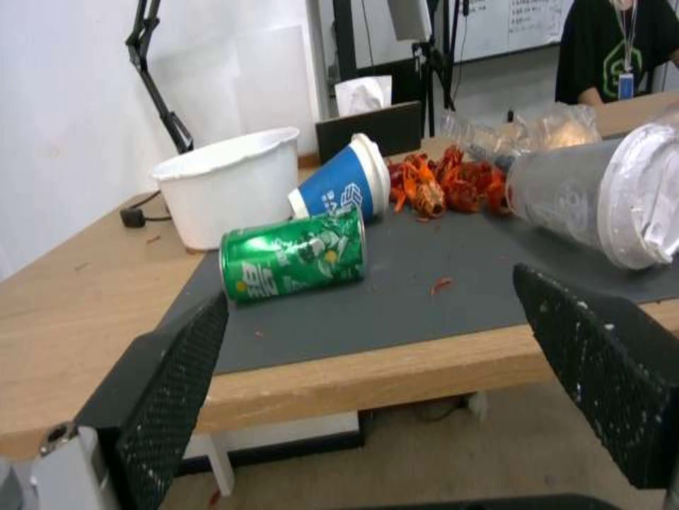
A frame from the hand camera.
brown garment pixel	Not visible
